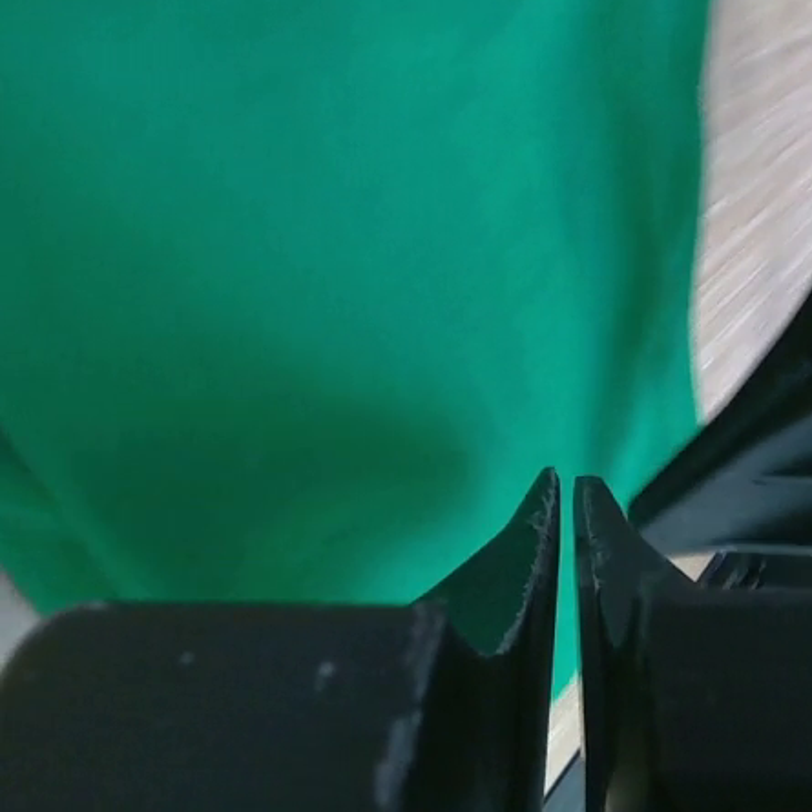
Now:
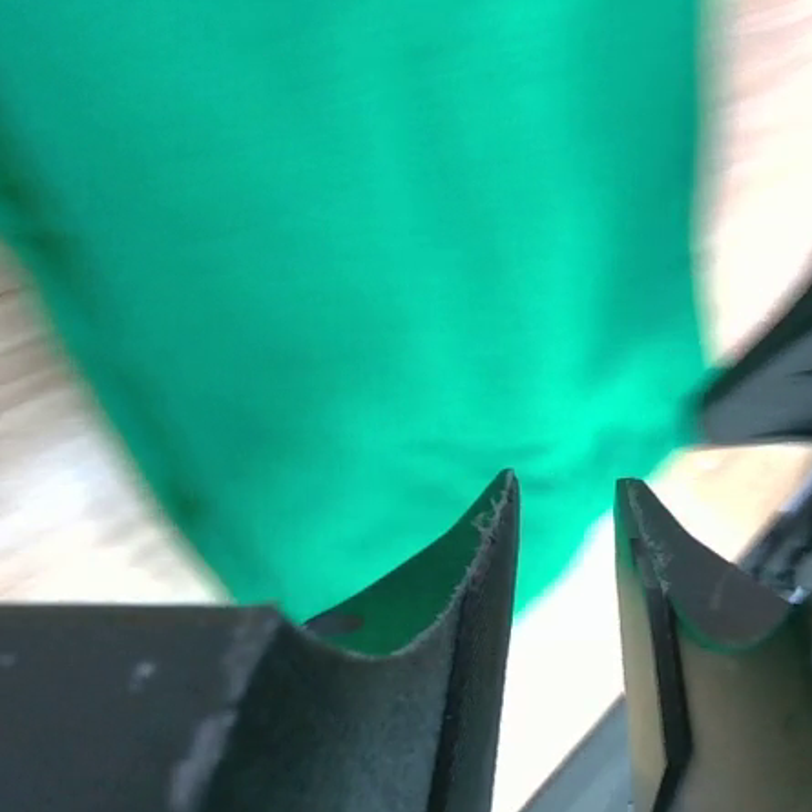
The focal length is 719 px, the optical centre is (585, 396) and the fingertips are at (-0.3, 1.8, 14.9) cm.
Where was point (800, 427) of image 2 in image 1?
[756, 535]
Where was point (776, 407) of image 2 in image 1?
[729, 513]
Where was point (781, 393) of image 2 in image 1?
[736, 497]
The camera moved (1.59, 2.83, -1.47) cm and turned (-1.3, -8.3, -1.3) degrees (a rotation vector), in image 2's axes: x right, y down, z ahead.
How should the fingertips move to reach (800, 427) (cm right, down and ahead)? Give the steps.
Same point in image 1: (756, 535)
Lens distortion: small
Without the rotation = (756, 535) rotated by (1.3, 8.3, 1.3) degrees = (867, 529)
Parallax in y = 529 - 427 = 102 px
Pixels from centre = 529 - 396 = 133 px
Depth = (focal length * move down - pixels from centre * move ahead) / parallax = (719 * 2.83 - 133 * (-1.47)) / 102 = (2034.77 - (-195.51)) / 102 = 2230.28 / 102 = 21.9 cm
Right of the camera = (x - centre x) * depth / focal length = (800 - 585) * 21.9 / 719 = 6.5 cm
Down from the camera = (y - centre y) * depth / focal length = (427 - 396) * 21.9 / 719 = 0.9 cm
From the fingertips = (right, down, depth) - fingertips = (6.5, 0.9, 21.9) - (-0.3, 1.8, 14.9) = (6.8, -0.9, 7.0) cm
Is that point where the fingertips would close? no
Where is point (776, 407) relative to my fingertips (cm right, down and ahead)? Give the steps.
Same point in image 1: (729, 513)
Lens distortion: small
Without the rotation = (729, 513) rotated by (1.3, 8.3, 1.3) degrees = (838, 505)
Parallax in y = 505 - 407 = 98 px
Pixels from centre = 505 - 396 = 109 px
Depth = (focal length * move down - pixels from centre * move ahead) / parallax = (719 * 2.83 - 109 * (-1.47)) / 98 = (2034.77 - (-160.23)) / 98 = 2195 / 98 = 22.4 cm
Right of the camera = (x - centre x) * depth / focal length = (776 - 585) * 22.4 / 719 = 6.0 cm
Down from the camera = (y - centre y) * depth / focal length = (407 - 396) * 22.4 / 719 = 0.3 cm
From the fingertips = (right, down, depth) - fingertips = (6.0, 0.3, 22.4) - (-0.3, 1.8, 14.9) = (6.3, -1.5, 7.5) cm
Is that point where the fingertips would close? no
